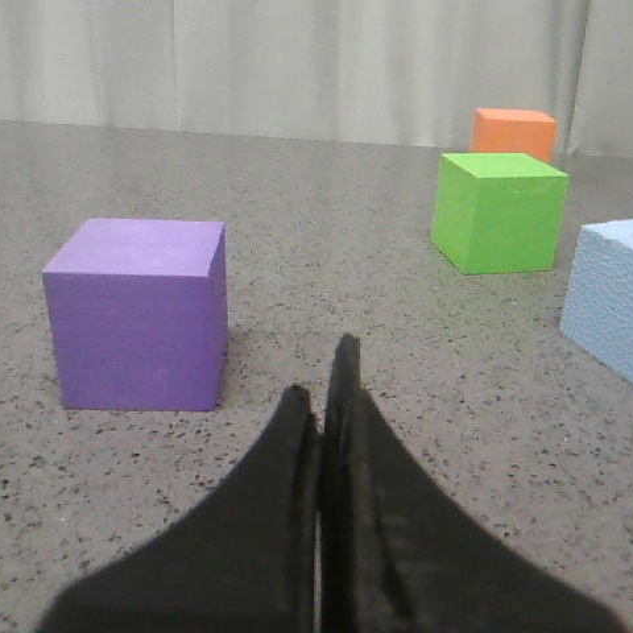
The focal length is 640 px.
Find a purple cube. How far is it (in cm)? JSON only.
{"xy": [135, 286], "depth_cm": 23.8}
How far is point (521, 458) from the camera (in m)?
0.244
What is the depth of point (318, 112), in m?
0.735
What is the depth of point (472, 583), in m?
0.063
